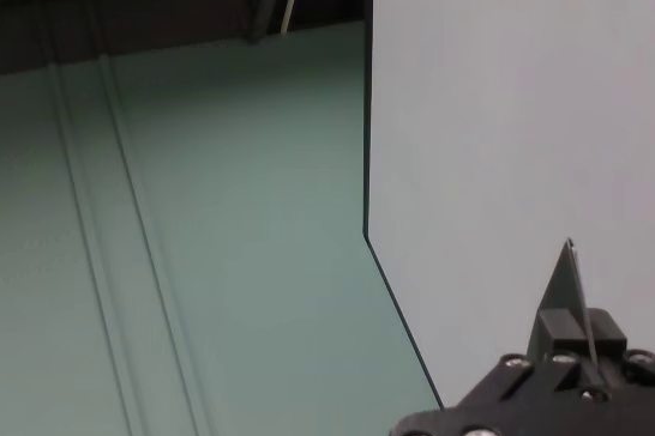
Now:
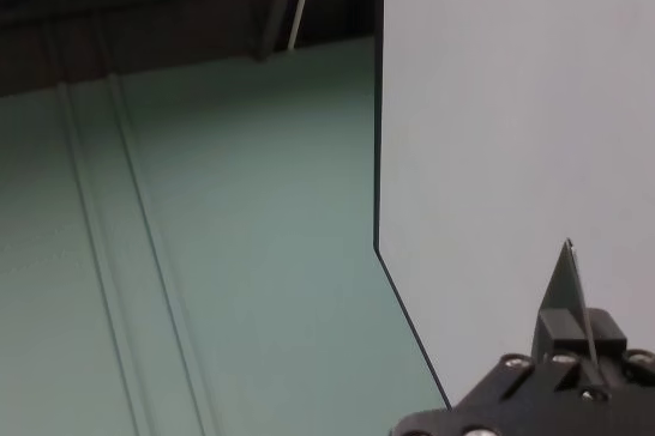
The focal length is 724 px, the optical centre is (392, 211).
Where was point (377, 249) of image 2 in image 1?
[367, 238]
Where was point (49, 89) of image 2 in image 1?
[39, 70]
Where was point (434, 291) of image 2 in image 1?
[424, 284]
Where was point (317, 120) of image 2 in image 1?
[310, 105]
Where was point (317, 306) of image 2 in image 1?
[308, 292]
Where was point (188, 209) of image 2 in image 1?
[180, 193]
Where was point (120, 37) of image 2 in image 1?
[111, 18]
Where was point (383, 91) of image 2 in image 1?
[375, 82]
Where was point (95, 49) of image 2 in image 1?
[86, 30]
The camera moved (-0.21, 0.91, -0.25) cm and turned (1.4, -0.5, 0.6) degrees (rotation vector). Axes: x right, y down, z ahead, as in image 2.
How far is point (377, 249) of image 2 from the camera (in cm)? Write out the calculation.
Same point in image 1: (367, 238)
Lens distortion: small
Without the rotation = (367, 238) rotated by (-1.4, 0.5, -0.6) degrees = (374, 256)
Parallax in y = 256 − 249 = 7 px, too small to triangulate
Depth by eye ≈ 91.3 cm
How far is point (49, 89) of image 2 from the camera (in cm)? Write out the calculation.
Same point in image 1: (39, 70)
Lens distortion: small
Without the rotation = (39, 70) rotated by (-1.4, 0.5, -0.6) degrees = (47, 92)
Parallax in y = 92 − 89 = 3 px, too small to triangulate
Depth by eye ≈ 180.2 cm
